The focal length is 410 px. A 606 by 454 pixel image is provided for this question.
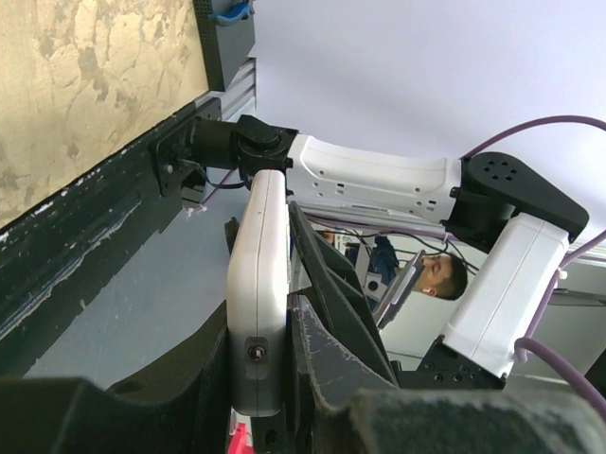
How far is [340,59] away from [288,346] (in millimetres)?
702

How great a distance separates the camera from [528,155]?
74.8 centimetres

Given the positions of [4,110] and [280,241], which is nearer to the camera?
[280,241]

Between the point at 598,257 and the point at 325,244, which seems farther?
the point at 598,257

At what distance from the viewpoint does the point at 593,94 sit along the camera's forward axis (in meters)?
0.672

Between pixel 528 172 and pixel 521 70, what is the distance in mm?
339

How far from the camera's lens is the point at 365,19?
683mm

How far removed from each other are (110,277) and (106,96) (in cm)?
17.6

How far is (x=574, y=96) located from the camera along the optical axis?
0.679 metres

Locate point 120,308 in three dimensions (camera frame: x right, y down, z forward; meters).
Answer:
(-0.198, 0.089, 0.431)

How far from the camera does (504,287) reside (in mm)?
360

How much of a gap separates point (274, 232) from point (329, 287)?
106 millimetres

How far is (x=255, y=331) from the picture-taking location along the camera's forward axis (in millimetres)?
104

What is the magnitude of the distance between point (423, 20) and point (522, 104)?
0.221 m

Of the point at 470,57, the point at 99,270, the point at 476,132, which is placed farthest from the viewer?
the point at 476,132

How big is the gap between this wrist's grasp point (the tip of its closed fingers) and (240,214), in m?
0.688

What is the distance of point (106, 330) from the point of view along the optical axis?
1.345ft

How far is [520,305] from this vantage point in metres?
0.349

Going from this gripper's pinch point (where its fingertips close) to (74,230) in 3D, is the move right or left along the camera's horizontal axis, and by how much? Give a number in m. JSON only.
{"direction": "left", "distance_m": 0.186}

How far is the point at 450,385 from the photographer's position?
0.307m

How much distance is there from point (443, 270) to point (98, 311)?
638mm

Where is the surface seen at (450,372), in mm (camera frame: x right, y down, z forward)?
(112, 111, 312)

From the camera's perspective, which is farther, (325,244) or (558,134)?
(558,134)

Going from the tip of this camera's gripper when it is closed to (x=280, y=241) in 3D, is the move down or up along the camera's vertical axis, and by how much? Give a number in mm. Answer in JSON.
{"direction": "up", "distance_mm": 21}

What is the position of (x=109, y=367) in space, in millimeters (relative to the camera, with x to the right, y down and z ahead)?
(-208, 151, 426)

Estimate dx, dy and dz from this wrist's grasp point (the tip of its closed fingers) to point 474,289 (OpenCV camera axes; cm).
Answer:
(16.4, 3.0, 21.4)

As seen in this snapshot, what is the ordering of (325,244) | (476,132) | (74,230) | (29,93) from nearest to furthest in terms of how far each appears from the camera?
(325,244) → (29,93) → (74,230) → (476,132)
